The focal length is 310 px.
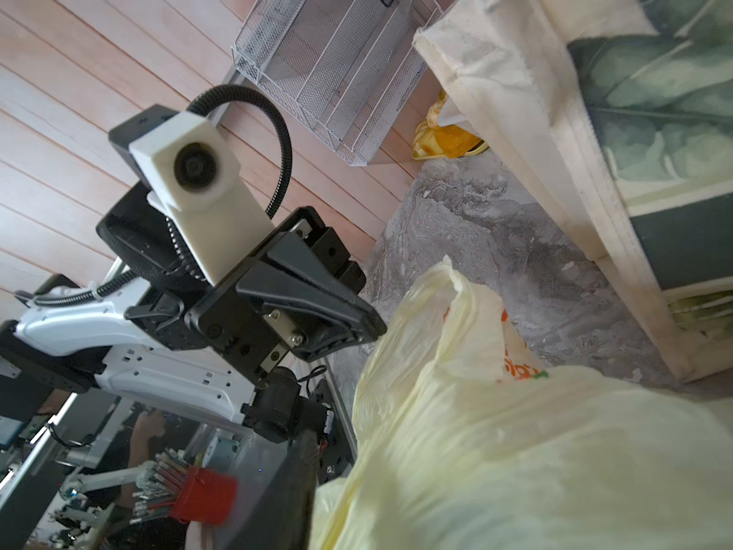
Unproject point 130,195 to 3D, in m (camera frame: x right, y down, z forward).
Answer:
(-0.151, -0.048, 0.201)

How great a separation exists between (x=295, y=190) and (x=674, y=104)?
0.700 meters

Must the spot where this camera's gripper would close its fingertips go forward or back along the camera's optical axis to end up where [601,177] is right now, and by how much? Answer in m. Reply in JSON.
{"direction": "forward", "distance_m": 0.036}

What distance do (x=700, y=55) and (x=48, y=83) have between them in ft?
2.872

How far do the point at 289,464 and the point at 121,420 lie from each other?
0.983 m

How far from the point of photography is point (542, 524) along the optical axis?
121mm

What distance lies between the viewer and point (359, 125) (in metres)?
0.667

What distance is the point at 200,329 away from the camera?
0.166m

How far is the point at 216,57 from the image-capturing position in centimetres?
62.6

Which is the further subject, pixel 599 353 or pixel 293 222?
pixel 599 353

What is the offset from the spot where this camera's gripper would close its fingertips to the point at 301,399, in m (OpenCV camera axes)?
(-0.106, 0.139, 0.405)

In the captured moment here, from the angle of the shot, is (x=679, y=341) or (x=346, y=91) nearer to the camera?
(x=679, y=341)

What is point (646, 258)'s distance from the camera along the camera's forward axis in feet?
0.500

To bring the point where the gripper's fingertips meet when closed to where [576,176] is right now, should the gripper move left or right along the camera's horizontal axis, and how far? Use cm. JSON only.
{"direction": "right", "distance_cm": 9.3}

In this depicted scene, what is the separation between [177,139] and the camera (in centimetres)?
13.4

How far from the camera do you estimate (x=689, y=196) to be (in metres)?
0.123

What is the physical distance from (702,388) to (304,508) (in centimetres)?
26.5

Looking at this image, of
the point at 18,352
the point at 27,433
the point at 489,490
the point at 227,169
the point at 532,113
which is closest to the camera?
the point at 489,490

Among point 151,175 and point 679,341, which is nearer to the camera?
point 151,175

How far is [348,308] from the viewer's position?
14.2cm

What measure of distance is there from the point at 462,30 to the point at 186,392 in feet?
1.594

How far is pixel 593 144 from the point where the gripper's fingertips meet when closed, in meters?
0.141

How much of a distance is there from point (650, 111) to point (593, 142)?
0.75 inches

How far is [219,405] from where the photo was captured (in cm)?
43.9

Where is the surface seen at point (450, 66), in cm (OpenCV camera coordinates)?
(5.4, -12.6, 19.4)

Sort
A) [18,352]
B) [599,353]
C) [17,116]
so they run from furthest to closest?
1. [17,116]
2. [18,352]
3. [599,353]

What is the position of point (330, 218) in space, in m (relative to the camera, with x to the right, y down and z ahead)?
(-0.089, -0.134, 0.773)
